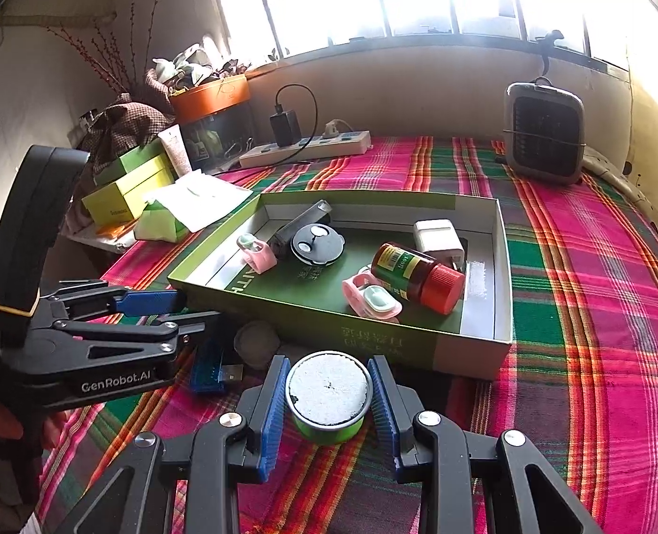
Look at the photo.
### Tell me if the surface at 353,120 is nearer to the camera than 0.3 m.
No

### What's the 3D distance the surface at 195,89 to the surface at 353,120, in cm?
They're about 37.3 cm apart.

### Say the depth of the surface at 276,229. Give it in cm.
30.8 cm from the camera.

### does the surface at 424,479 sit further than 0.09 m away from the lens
No

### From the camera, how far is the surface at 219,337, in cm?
About 18.4 cm.

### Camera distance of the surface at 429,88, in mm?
483 mm.

